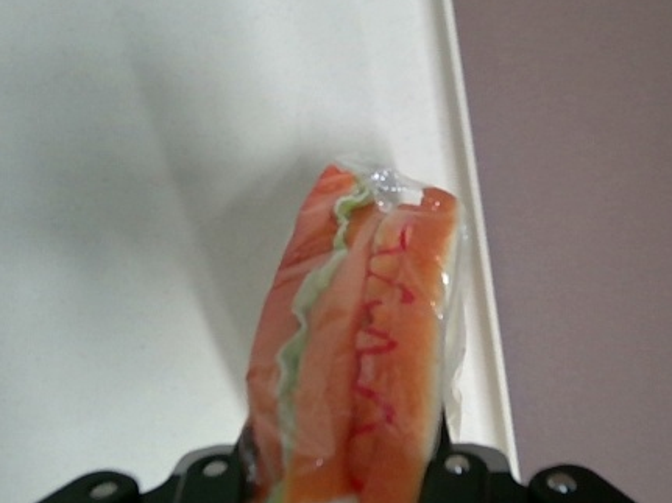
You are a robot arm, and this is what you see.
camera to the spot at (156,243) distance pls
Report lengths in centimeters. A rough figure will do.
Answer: The camera is 23 cm from the spot at (156,243).
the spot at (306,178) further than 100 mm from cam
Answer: Yes
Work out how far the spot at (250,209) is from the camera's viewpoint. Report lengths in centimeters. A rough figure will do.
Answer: It's 24 cm away.
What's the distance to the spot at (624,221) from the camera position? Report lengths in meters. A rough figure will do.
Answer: 0.26 m.
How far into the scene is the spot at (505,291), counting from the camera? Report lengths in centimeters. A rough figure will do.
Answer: 25 cm or so.
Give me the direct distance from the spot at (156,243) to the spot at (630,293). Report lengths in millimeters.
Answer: I'd say 203 mm.
